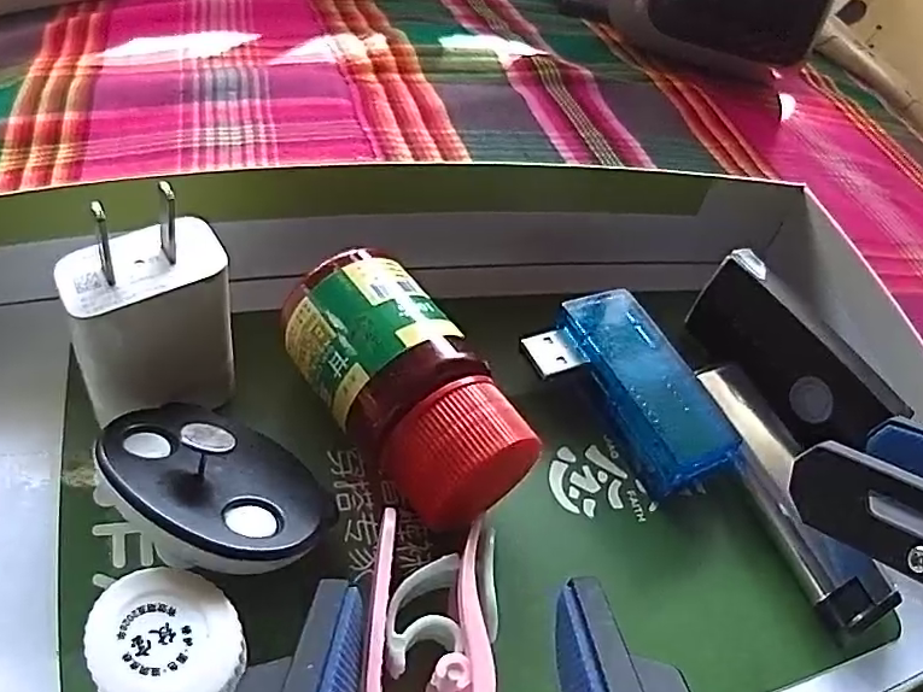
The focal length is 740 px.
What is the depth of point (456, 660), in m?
0.119
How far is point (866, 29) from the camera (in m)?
0.504
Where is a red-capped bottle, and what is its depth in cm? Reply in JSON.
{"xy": [371, 344], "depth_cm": 14.3}
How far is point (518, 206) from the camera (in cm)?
18.9
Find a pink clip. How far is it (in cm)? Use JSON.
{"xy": [465, 675], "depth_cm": 11.8}
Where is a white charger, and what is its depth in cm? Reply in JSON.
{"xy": [150, 311], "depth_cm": 12.8}
